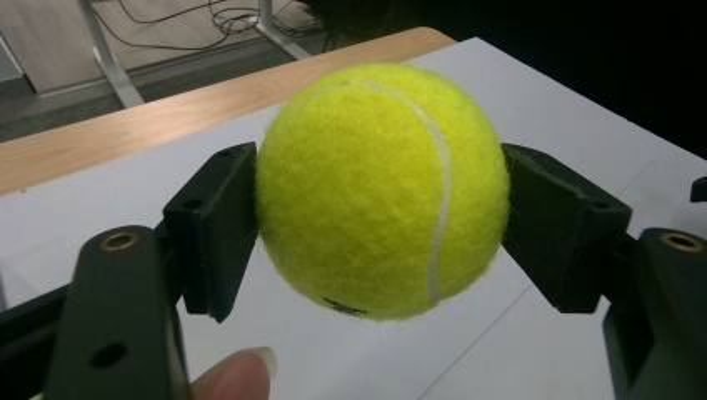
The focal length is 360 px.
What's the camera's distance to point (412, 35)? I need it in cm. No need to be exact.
roughly 60 centimeters
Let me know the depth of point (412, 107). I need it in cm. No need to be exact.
roughly 8 centimeters
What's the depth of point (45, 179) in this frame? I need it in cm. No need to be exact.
roughly 32 centimeters
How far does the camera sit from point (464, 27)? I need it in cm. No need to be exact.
roughly 136 centimeters
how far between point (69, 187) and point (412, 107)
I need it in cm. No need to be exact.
roughly 32 centimeters
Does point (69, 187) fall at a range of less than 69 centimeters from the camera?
yes
